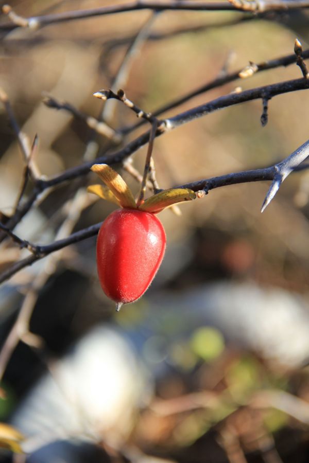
the ripe red persimmon near (131, 236) to the yellow calyx near (127, 197) straight line	1.1 cm
range to the ripe red persimmon near (131, 236)	18.0 cm
the yellow calyx camera distance	18.4 cm
